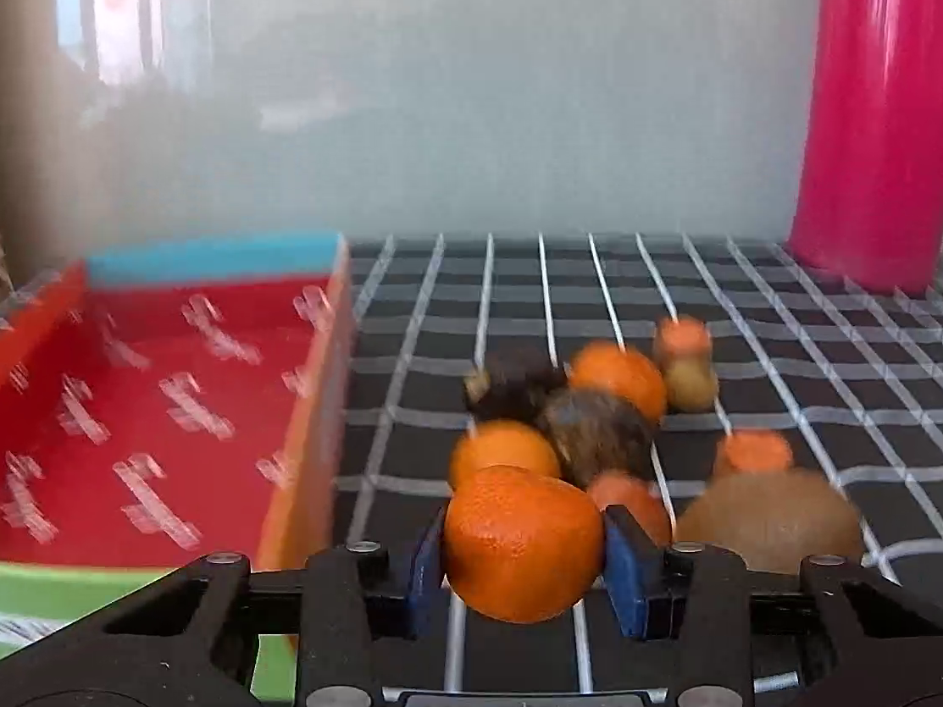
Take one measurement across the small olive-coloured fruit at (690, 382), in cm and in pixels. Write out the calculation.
True size: about 2.6 cm
Opposite edges: (689, 356), (692, 412)
Size in the image = sqrt((692 - 689)^2 + (412 - 356)^2) = 56 px
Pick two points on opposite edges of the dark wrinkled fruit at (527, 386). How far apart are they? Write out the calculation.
True size: about 4.2 cm
Opposite edges: (464, 386), (563, 386)
Size in the image = 563 - 464 = 99 px
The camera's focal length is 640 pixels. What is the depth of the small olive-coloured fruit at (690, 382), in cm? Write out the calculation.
Distance = focal length * true size / size in the image = 640 * 2.6 / 56 = 29.7 cm
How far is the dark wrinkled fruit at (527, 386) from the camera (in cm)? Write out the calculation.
Distance = focal length * true size / size in the image = 640 * 4.2 / 99 = 27.2 cm
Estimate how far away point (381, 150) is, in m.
0.496
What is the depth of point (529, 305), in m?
0.393
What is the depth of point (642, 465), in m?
0.235
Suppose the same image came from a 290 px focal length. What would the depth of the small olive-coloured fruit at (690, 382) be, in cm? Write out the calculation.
Distance = focal length * true size / size in the image = 290 * 2.6 / 56 = 13.5 cm
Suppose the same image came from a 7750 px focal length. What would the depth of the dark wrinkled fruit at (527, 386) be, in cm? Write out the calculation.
Distance = focal length * true size / size in the image = 7750 * 4.2 / 99 = 328.8 cm
